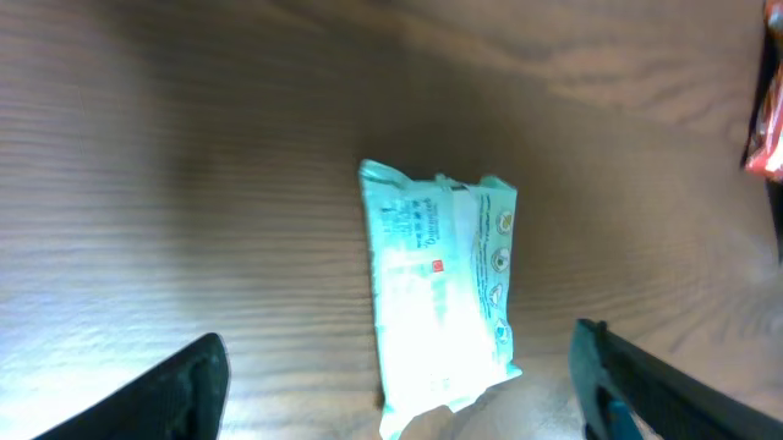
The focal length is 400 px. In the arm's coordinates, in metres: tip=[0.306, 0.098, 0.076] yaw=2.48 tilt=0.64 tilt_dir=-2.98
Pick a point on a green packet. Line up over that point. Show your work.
Green packet: pixel (438, 220)
Spot straight below the gripper: (296, 301)
Offset right in the image: about 0.058 m
Offset up in the image: about 0.036 m
Image right, in the arm's axes = (cos(yaw), sin(yaw)) = (cos(2.48), sin(2.48)) = (-0.789, 0.614)
Image up, in the arm's axes = (-sin(yaw), cos(yaw)) = (-0.614, -0.789)
Move = offset right * image right + offset up * image up = 0.058 * (-0.789, 0.614) + 0.036 * (-0.614, -0.789) = (-0.068, 0.007) m
Goal = tip + move = (0.306, 0.098) + (-0.068, 0.007) = (0.238, 0.105) m
Length of the move = sqrt((-0.068)^2 + 0.007^2) = 0.068 m
Already lined up (within 0.02 m)? 0.068 >= 0.02, so no
